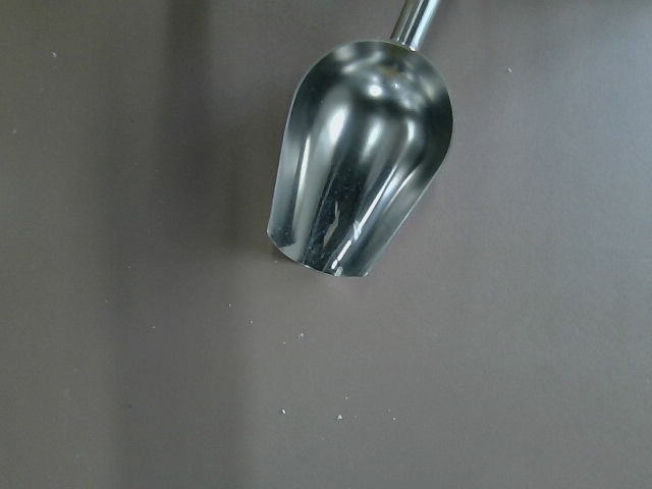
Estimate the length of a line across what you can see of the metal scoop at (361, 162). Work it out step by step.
True size ≈ 14.2 cm
Endpoints: (339, 275), (386, 42)
Apparent size = √((386 - 339)² + (275 - 42)²) = 238 px
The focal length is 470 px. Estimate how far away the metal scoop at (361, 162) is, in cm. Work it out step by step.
Depth = focal length · true size / apparent size = 470 · 14.2 / 238 = 28.0 cm
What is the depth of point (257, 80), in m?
0.311
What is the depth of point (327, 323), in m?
0.324
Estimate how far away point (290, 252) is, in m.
0.307
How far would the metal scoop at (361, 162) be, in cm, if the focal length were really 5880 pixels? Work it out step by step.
Depth = focal length · true size / apparent size = 5880 · 14.2 / 238 = 350.8 cm
